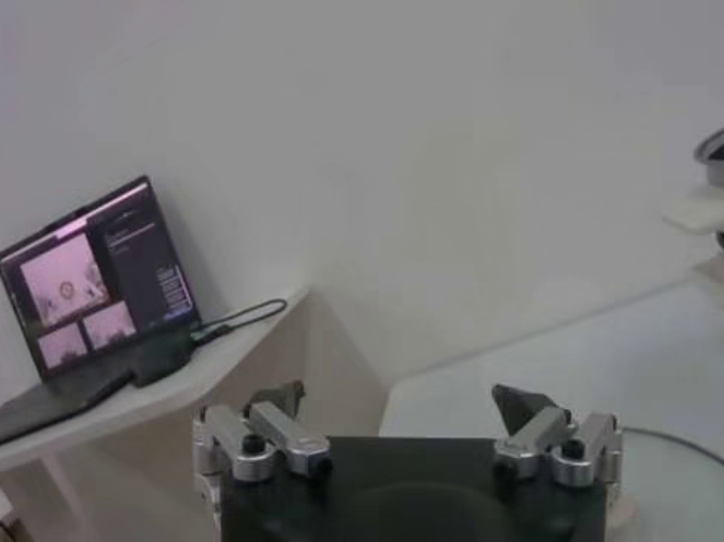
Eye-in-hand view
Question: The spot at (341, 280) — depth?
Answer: 77.7 cm.

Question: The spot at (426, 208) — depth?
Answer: 71.4 cm.

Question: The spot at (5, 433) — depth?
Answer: 60.4 cm.

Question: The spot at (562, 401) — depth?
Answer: 53.3 cm.

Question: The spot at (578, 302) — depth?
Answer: 68.8 cm.

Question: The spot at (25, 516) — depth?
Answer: 92.8 cm.

